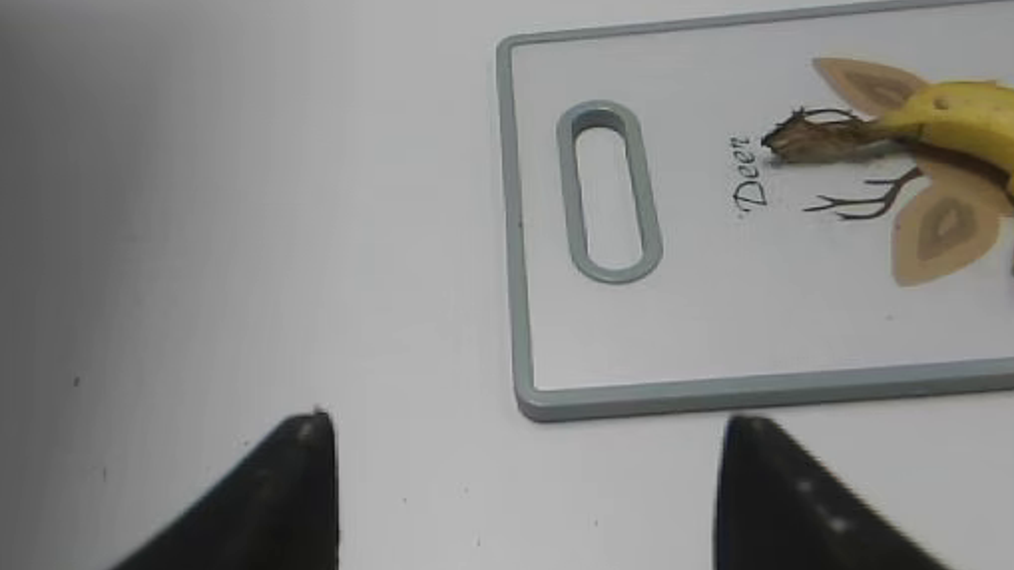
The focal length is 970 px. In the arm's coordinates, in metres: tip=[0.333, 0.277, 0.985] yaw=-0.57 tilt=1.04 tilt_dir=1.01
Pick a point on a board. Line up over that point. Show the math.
Board: at (662, 359)
Where the gripper would land: below the picture
Gap right in the picture ≈ 0.054 m
Gap up in the picture ≈ 0.157 m
Picture right, in the arm's axes = (cos(yaw), sin(yaw)) = (cos(-0.57), sin(-0.57)) = (0.842, -0.540)
Picture up, in the arm's axes = (-sin(yaw), cos(yaw)) = (0.540, 0.842)
Move = gap right · picture right + gap up · picture up = 0.054 · (0.842, -0.540) + 0.157 · (0.540, 0.842) = (0.130, 0.103) m
Goal = tip + move = (0.333, 0.277) + (0.130, 0.103) = (0.463, 0.380) m
Distance to move = √(0.130² + 0.103²) = 0.166 m
Already lined up (within 0.02 m)? 0.166 ≥ 0.02, so no
